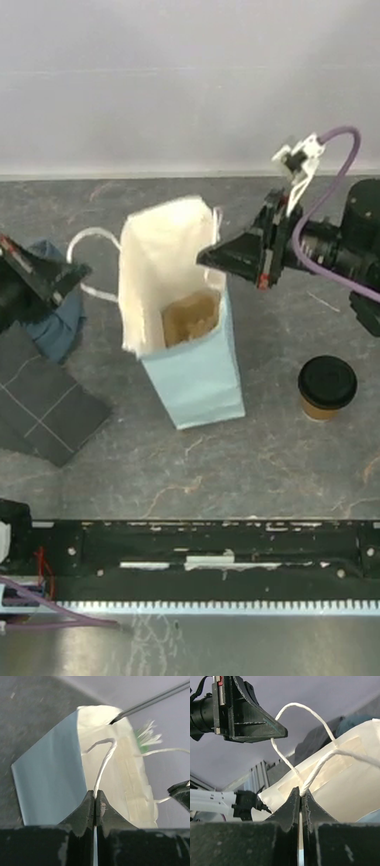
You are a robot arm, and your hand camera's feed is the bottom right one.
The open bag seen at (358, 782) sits 5.1 inches from the gripper's fingertips.
